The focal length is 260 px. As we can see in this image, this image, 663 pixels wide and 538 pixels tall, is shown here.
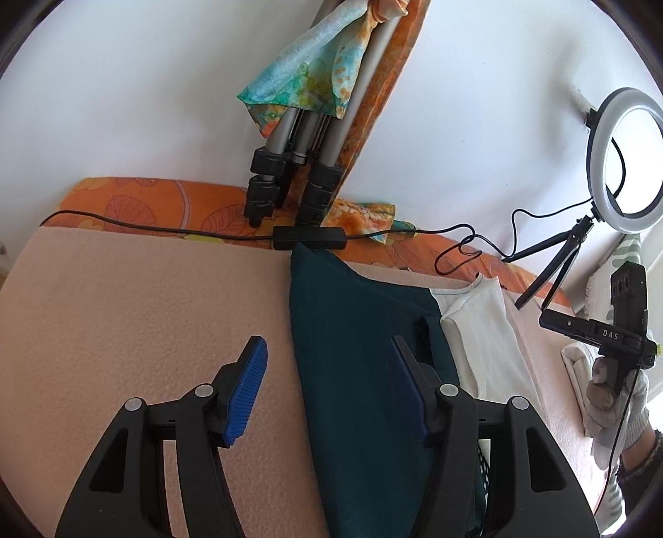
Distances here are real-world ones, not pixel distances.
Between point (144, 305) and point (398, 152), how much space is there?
289 mm

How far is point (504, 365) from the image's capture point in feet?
0.736

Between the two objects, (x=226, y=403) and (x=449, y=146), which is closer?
(x=226, y=403)

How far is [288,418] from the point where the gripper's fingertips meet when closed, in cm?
5.9

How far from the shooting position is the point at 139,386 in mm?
115

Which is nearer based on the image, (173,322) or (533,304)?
(173,322)

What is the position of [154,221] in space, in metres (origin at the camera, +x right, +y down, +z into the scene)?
(-0.169, -0.053, 0.203)

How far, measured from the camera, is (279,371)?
6.15 inches

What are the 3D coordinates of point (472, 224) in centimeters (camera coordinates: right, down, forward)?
(22.9, -8.0, 35.3)

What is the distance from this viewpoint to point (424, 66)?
0.175m

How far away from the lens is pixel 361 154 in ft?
0.850

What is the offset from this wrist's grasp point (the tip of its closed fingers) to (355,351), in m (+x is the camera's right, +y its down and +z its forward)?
(0.020, 0.019, 0.045)

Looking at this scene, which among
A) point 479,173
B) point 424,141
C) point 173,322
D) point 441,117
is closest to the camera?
point 173,322

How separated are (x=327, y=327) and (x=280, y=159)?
0.448ft

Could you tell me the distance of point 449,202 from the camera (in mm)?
318

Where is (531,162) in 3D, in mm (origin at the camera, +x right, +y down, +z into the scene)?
(300, -167, 258)

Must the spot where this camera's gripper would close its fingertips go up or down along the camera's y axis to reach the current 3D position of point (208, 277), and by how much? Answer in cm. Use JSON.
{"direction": "up", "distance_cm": 3.4}

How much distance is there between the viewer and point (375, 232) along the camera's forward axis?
0.906 ft

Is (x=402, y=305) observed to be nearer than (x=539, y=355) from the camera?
Yes

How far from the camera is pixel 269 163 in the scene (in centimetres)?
18.7

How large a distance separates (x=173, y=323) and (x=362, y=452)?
0.498ft

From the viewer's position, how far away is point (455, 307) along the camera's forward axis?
0.257 metres

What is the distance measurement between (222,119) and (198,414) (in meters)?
0.260

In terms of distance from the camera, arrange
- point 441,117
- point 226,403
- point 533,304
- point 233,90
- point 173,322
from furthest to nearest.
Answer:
point 533,304
point 441,117
point 233,90
point 173,322
point 226,403

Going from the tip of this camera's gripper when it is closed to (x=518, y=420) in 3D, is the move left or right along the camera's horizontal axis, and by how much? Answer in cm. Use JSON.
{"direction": "right", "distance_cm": 5.7}

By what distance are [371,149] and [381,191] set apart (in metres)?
0.060

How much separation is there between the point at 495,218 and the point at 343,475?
410 millimetres
